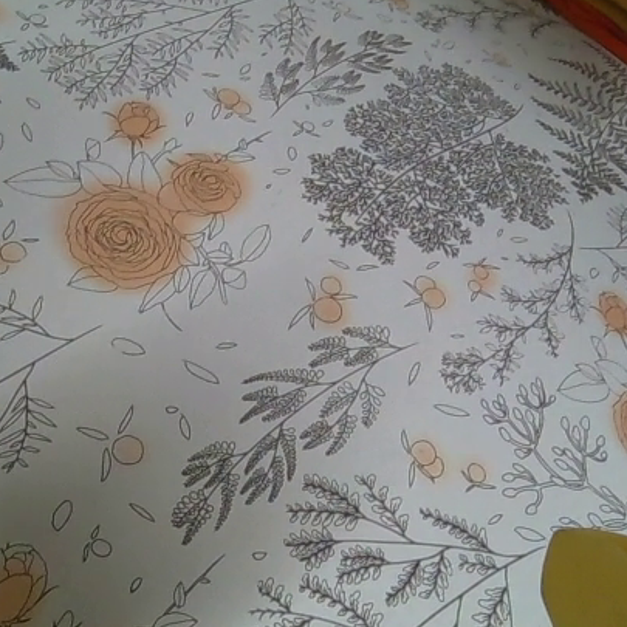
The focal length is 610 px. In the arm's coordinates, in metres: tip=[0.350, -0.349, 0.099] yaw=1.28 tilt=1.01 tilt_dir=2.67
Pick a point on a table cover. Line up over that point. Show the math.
Table cover: at (200, 355)
Spot straight below the gripper: (165, 616)
Offset right in the image ~ 0.007 m
Offset up in the image ~ 0.078 m
Image right, in the arm's axes = (cos(yaw), sin(yaw)) = (cos(1.28), sin(1.28)) = (0.287, 0.958)
Image up, in the arm's axes = (-sin(yaw), cos(yaw)) = (-0.958, 0.287)
Move = offset right * image right + offset up * image up = 0.007 * (0.287, 0.958) + 0.078 * (-0.958, 0.287) = (-0.073, 0.029) m
New position = tip + move = (0.350, -0.349) + (-0.073, 0.029) = (0.277, -0.320) m
Distance to move = sqrt((-0.073)**2 + 0.029**2) = 0.079 m
Lined up already (within 0.02 m)? 0.079 >= 0.02, so no
